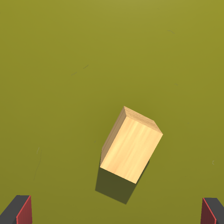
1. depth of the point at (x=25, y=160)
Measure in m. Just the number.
0.258
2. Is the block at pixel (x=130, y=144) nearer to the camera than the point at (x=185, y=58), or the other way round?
block at pixel (x=130, y=144)
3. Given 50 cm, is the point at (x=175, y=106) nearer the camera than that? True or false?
True.
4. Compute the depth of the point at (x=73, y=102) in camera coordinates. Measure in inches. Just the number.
9.8
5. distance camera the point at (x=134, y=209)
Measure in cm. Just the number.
26.8
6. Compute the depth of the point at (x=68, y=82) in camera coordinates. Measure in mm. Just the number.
245
